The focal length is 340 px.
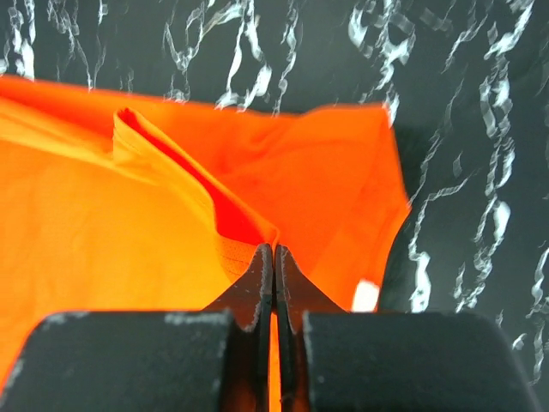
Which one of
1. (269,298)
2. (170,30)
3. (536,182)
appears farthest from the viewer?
(170,30)

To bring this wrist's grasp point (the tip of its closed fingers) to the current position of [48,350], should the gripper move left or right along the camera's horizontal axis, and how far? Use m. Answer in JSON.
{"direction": "left", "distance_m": 0.020}

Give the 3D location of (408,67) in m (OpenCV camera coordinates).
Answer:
(0.106, -0.116, 0.271)

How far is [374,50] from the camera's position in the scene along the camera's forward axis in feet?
0.897

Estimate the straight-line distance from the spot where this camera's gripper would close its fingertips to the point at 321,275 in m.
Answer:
0.133

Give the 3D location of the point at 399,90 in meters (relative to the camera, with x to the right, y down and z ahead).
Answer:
(0.099, -0.097, 0.273)

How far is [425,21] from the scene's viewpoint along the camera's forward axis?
0.269 m

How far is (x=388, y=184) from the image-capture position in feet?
0.890

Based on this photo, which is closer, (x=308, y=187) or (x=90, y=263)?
(x=308, y=187)

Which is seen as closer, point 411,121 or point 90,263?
point 411,121

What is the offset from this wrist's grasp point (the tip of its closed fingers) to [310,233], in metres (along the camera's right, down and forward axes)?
(0.028, -0.001, 0.123)

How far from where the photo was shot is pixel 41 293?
308mm

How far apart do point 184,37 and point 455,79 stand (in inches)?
9.00

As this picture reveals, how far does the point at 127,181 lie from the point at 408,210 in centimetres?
24.2

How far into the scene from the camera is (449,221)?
27.2 centimetres

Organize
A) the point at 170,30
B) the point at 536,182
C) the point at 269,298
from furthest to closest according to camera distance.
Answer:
the point at 170,30 → the point at 536,182 → the point at 269,298

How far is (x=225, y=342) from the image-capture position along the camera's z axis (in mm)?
34

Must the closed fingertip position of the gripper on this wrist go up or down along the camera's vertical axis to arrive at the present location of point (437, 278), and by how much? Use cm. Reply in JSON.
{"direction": "down", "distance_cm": 3.7}

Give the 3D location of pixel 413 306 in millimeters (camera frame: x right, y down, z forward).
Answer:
(112, 80, 276)

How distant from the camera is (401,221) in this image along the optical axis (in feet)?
0.896

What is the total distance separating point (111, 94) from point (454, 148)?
0.297 m

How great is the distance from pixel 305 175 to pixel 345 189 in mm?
34

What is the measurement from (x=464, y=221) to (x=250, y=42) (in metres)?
0.231

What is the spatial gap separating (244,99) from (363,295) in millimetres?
191

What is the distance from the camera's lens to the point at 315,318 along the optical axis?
0.113 feet

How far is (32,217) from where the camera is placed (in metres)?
0.308

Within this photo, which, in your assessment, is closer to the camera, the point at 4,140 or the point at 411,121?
the point at 411,121
